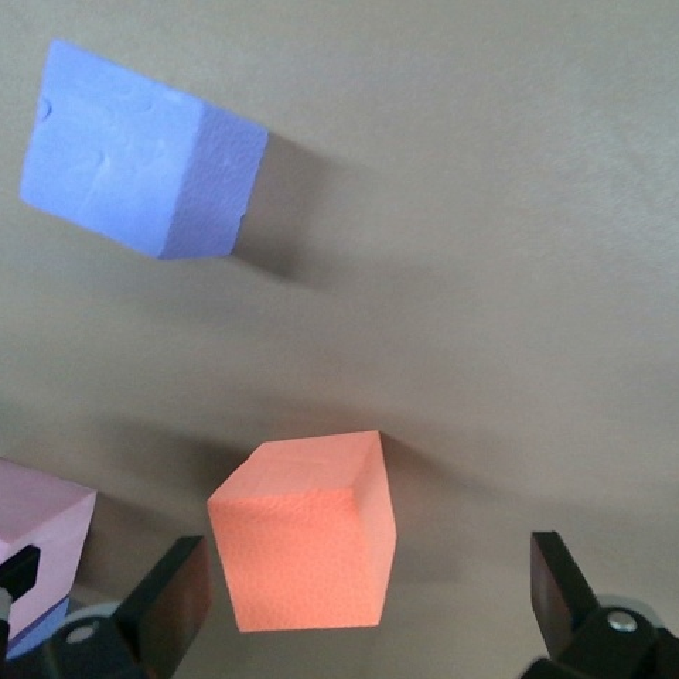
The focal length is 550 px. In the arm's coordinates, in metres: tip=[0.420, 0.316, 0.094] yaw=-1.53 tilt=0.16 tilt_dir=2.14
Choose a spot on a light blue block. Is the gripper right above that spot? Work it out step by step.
Light blue block: pixel (132, 159)
Spot straight below the gripper: (411, 428)
Offset right in the image ≈ -0.087 m
Offset up in the image ≈ 0.117 m
Image right, in the arm's axes = (cos(yaw), sin(yaw)) = (cos(-1.53), sin(-1.53)) = (0.041, -0.999)
Image up, in the arm's axes = (-sin(yaw), cos(yaw)) = (0.999, 0.041)
Move = offset right × image right + offset up × image up = -0.087 × (0.041, -0.999) + 0.117 × (0.999, 0.041) = (0.113, 0.092) m
New position = tip + move = (0.420, 0.316) + (0.113, 0.092) = (0.533, 0.408) m
Length of the move = √(0.113² + 0.092²) = 0.146 m
Lined up (within 0.02 m)? 0.146 ≥ 0.02, so no
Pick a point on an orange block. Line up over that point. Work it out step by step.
Orange block: pixel (302, 519)
Spot straight below the gripper: (411, 428)
Offset right in the image ≈ -0.034 m
Offset up in the image ≈ -0.015 m
Image right, in the arm's axes = (cos(yaw), sin(yaw)) = (cos(-1.53), sin(-1.53)) = (0.041, -0.999)
Image up, in the arm's axes = (-sin(yaw), cos(yaw)) = (0.999, 0.041)
Move = offset right × image right + offset up × image up = -0.034 × (0.041, -0.999) + (-0.015) × (0.999, 0.041) = (-0.016, 0.033) m
New position = tip + move = (0.420, 0.316) + (-0.016, 0.033) = (0.404, 0.349) m
Length of the move = √((-0.016)² + 0.033²) = 0.037 m
Lined up to begin with (within 0.02 m)? 0.037 ≥ 0.02, so no
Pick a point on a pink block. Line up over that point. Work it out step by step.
Pink block: pixel (10, 505)
Spot straight below the gripper: (411, 428)
Offset right in the image ≈ -0.184 m
Offset up in the image ≈ -0.033 m
Image right, in the arm's axes = (cos(yaw), sin(yaw)) = (cos(-1.53), sin(-1.53)) = (0.041, -0.999)
Image up, in the arm's axes = (-sin(yaw), cos(yaw)) = (0.999, 0.041)
Move = offset right × image right + offset up × image up = -0.184 × (0.041, -0.999) + (-0.033) × (0.999, 0.041) = (-0.041, 0.182) m
New position = tip + move = (0.420, 0.316) + (-0.041, 0.182) = (0.379, 0.498) m
Length of the move = √((-0.041)² + 0.182²) = 0.187 m
Lined up to begin with (within 0.02 m)? 0.187 ≥ 0.02, so no
